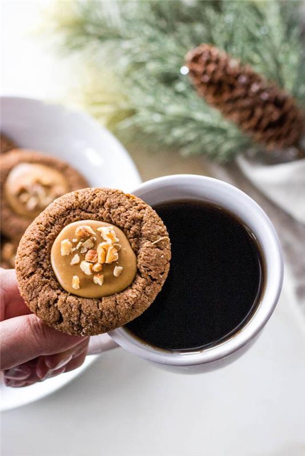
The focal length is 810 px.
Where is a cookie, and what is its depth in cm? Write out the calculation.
Location: (92, 251)
Endpoints: (26, 302), (159, 218)
Size in pixels = √((159 - 26)² + (302 - 218)²) = 157 px
Actual size ≈ 6.7 cm
Distance from the camera = focal length · actual size / size in pixels = 810 · 6.7 / 157 = 34.6 cm
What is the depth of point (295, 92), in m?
0.496
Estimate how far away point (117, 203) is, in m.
0.353
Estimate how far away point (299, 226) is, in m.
0.500
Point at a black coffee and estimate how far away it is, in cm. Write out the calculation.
Location: (202, 279)
Endpoints: (181, 349), (223, 210)
Size in pixels = √((223 - 181)² + (349 - 210)²) = 145 px
Actual size ≈ 6.9 cm
Distance from the camera = focal length · actual size / size in pixels = 810 · 6.9 / 145 = 38.5 cm
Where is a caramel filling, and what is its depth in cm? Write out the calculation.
Location: (93, 259)
Endpoints: (53, 245), (135, 273)
Size in pixels = √((135 - 53)² + (273 - 245)²) = 87 px
Actual size ≈ 3.7 cm
Distance from the camera = focal length · actual size / size in pixels = 810 · 3.7 / 87 = 34.4 cm
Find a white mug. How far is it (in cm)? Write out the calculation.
Location: (268, 292)
Endpoints: (188, 371), (229, 184)
Size in pixels = √((229 - 188)² + (371 - 184)²) = 191 px
Actual size ≈ 8.8 cm
Distance from the camera = focal length · actual size / size in pixels = 810 · 8.8 / 191 = 37.3 cm
